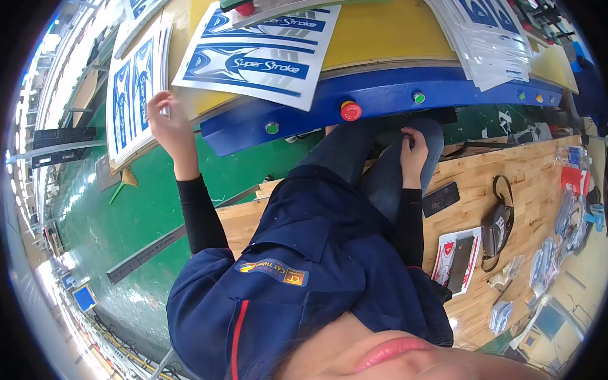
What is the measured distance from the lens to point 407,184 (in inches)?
17.01

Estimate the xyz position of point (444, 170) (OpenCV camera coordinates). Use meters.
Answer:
(0.468, -0.068, 0.551)

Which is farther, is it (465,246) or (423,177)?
(465,246)

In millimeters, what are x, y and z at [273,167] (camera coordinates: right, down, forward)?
(-214, -153, 1373)

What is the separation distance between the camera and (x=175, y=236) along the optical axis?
19.64 inches

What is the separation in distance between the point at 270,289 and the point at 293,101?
286 mm

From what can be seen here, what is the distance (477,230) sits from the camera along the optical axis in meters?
0.566

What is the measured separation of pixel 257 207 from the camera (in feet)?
2.154

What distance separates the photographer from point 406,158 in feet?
1.372

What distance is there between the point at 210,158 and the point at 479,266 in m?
1.814

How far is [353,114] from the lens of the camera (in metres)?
0.352

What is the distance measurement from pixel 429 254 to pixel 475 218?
241 mm

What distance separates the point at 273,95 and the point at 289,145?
103.0 cm

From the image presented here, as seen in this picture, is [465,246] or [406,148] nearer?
[406,148]

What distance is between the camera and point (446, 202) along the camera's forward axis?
56.4cm

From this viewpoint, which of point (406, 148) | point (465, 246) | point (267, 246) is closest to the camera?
point (267, 246)

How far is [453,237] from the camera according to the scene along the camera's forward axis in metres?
0.593

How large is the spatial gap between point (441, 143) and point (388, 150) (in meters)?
0.173

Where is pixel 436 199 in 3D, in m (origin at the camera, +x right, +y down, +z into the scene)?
(0.440, 0.030, 0.566)

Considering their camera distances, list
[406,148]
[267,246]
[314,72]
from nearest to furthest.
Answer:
[267,246] < [314,72] < [406,148]

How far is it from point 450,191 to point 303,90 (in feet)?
1.916

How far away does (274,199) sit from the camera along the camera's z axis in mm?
476

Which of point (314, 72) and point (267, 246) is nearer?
point (267, 246)
